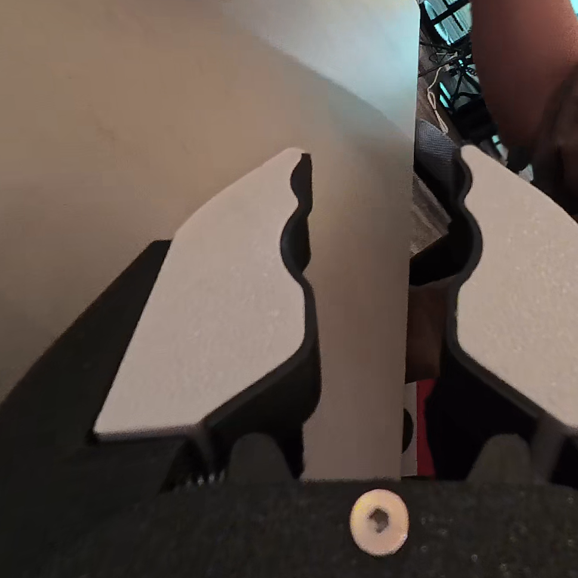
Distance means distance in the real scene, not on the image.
The straight-line distance between point (151, 205) and point (433, 182) is 291 mm.
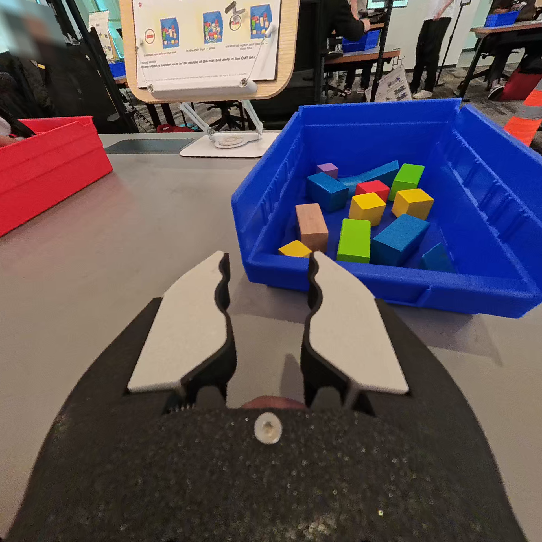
The straight-line distance between point (447, 170) and point (109, 201) is 528 mm.
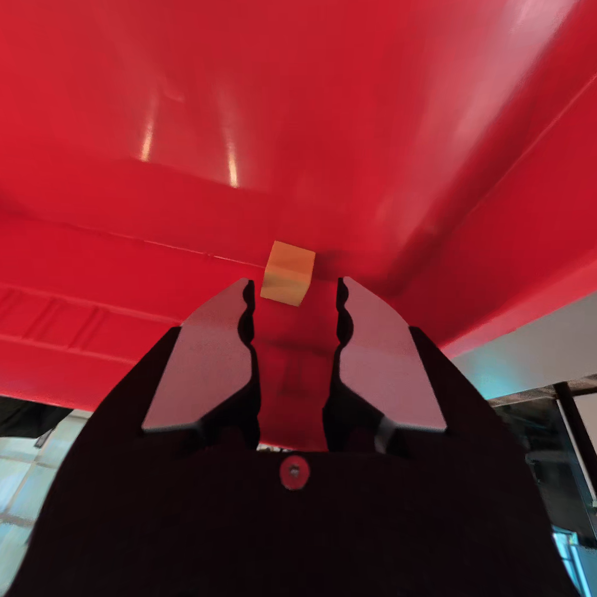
The straight-line distance between point (21, 427) and point (506, 328) is 2788 mm.
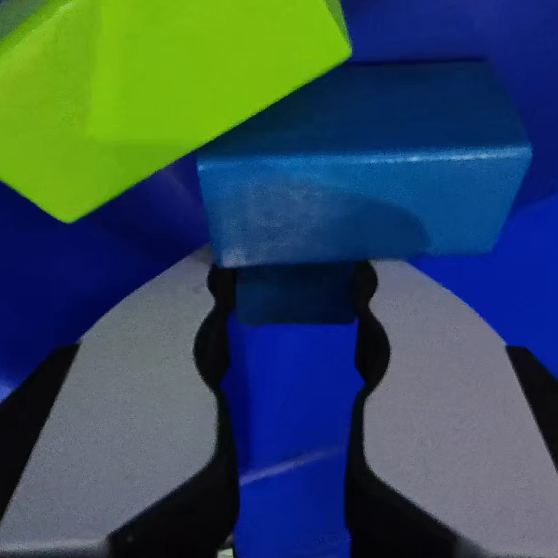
The straight-line distance between point (214, 500) and point (128, 427) is 17 mm.
